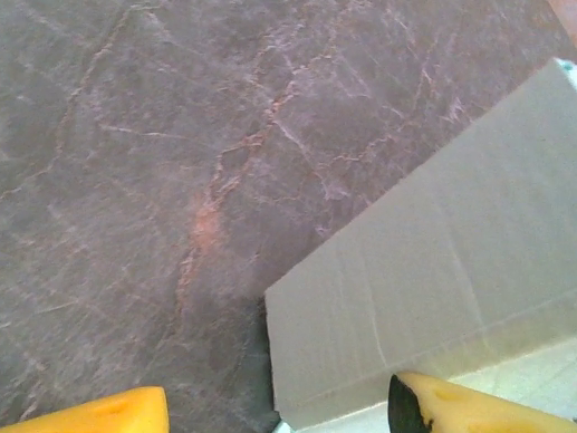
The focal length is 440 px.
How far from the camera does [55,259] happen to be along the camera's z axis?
11.5cm

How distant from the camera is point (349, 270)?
0.115m

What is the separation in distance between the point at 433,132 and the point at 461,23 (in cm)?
13.7

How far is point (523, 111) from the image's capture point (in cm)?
8.2

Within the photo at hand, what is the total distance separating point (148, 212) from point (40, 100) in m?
0.045

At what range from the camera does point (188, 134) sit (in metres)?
0.156

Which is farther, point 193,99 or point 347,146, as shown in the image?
point 347,146

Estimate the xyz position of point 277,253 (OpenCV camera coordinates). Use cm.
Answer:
(-0.4, 1.4, 16.1)

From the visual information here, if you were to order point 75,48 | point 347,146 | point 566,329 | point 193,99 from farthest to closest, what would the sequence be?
point 347,146
point 193,99
point 75,48
point 566,329

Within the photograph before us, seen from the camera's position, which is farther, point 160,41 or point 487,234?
point 160,41

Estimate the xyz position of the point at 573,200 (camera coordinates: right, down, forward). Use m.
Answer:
(0.047, -0.003, 0.073)

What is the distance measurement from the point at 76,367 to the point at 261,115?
0.116 meters

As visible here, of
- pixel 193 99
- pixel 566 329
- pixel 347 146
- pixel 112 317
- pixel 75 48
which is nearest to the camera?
pixel 566 329

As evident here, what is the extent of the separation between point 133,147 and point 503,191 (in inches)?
4.29

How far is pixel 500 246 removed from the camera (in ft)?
0.267

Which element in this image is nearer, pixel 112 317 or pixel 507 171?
pixel 507 171

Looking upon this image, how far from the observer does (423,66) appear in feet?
0.924

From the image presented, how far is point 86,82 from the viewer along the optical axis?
0.457ft

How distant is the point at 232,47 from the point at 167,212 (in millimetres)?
84

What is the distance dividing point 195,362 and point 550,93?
0.361 feet

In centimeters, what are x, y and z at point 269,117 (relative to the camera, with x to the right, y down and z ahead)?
(-0.8, -4.1, 18.3)

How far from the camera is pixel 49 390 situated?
10.4 centimetres

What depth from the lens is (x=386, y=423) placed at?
11.6 cm
